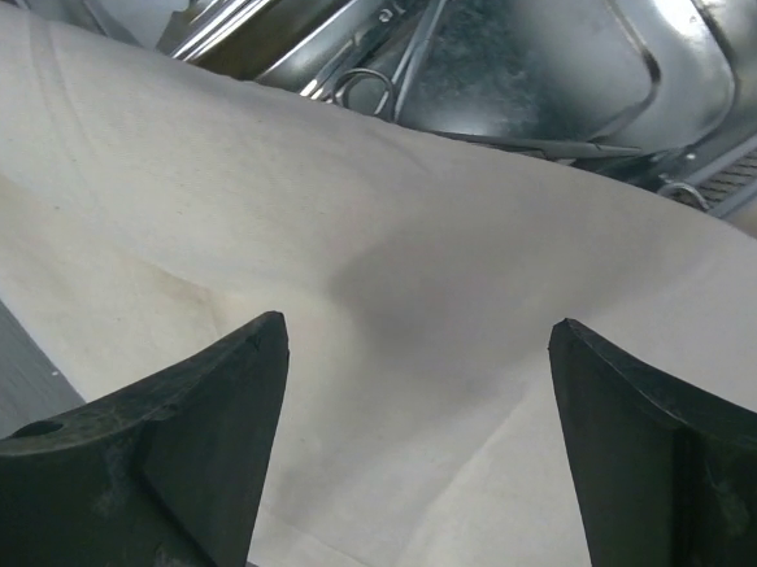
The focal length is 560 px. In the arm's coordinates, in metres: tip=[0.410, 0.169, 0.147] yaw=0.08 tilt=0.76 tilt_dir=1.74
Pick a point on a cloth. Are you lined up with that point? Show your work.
Cloth: at (169, 200)
Going straight down, the gripper lands at: (434, 290)
Gap right in the image ≈ -0.090 m
Gap up in the image ≈ 0.034 m
Image right, in the arm's axes = (cos(yaw), sin(yaw)) = (cos(0.08), sin(0.08)) = (0.997, 0.080)
Image up, in the arm's axes = (-sin(yaw), cos(yaw)) = (-0.080, 0.997)
Move = gap right × image right + gap up × image up = -0.090 × (0.997, 0.080) + 0.034 × (-0.080, 0.997) = (-0.092, 0.027) m
Goal = tip + move = (0.410, 0.169) + (-0.092, 0.027) = (0.318, 0.196) m
Distance to move = √((-0.092)² + 0.027²) = 0.096 m
Lined up (within 0.02 m)? 0.096 ≥ 0.02, so no
